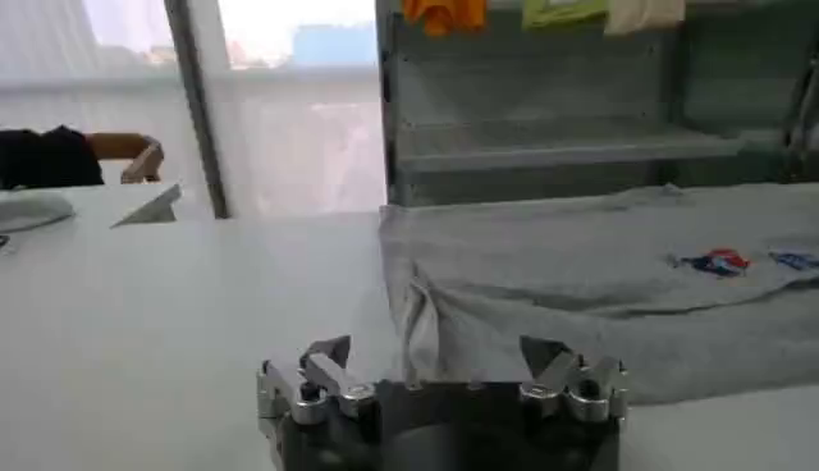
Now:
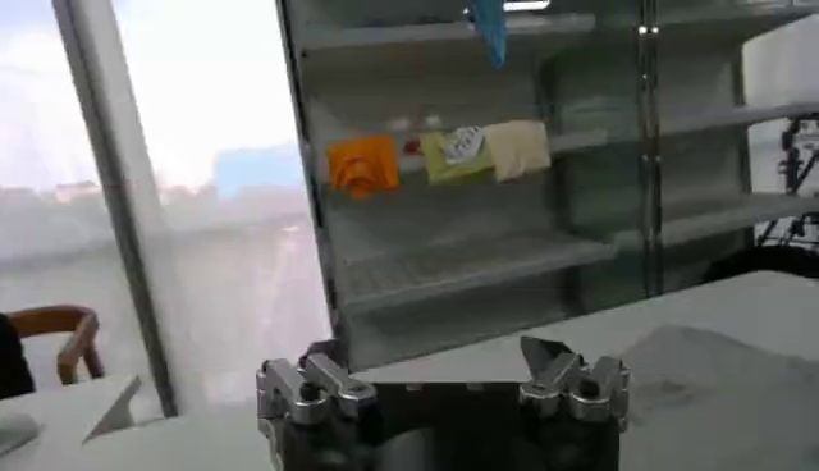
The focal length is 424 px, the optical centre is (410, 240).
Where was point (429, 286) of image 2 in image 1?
[500, 155]
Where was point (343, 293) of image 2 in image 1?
[401, 151]
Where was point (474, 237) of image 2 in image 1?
[560, 116]
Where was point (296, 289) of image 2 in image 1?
[356, 152]
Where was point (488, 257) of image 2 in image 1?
[574, 137]
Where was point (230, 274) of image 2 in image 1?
[291, 126]
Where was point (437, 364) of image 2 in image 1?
[501, 210]
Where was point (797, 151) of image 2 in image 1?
out of view
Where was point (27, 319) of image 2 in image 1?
[101, 141]
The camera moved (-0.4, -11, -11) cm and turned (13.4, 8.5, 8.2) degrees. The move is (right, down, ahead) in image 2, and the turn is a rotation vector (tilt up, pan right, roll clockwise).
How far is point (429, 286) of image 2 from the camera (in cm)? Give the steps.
In image 1: (500, 155)
Lens distortion: small
With the camera's turn undone = (500, 155) rotated by (-13.4, -8.5, -8.2) degrees = (429, 249)
Shift in y = 249 - 286 = -37 px
Pixels from centre = 249 - 240 = 9 px
Depth = (focal length * move down - pixels from centre * move ahead) / shift = (424 * (-11) - 9 * (-11)) / (-37) = (-4664 - (-99)) / (-37) = -4565 / (-37) = 123.4 cm
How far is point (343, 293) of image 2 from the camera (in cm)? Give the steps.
In image 1: (401, 151)
Lens distortion: small
With the camera's turn undone = (401, 151) rotated by (-13.4, -8.5, -8.2) degrees = (333, 257)
Shift in y = 257 - 293 = -36 px
Pixels from centre = 257 - 240 = 17 px
Depth = (focal length * move down - pixels from centre * move ahead) / shift = (424 * (-11) - 17 * (-11)) / (-36) = (-4664 - (-187)) / (-36) = -4477 / (-36) = 124.4 cm
